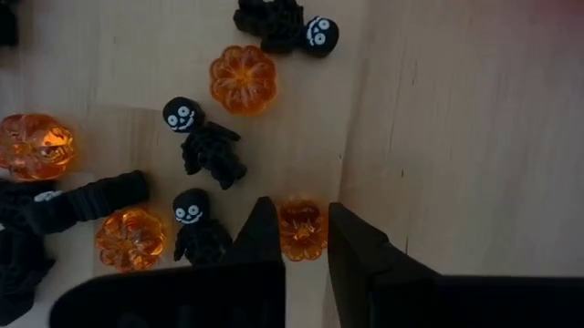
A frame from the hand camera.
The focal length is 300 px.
I want to know how far the point at (28, 179) is from the camera.
a. 4.4 cm b. 9.6 cm c. 20.6 cm d. 44.6 cm
Answer: b
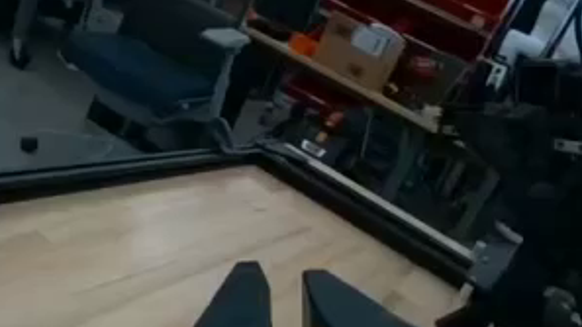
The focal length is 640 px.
I want to know how far the point at (234, 47) is from the camera.
a. 115.2 cm b. 233.5 cm
Answer: b
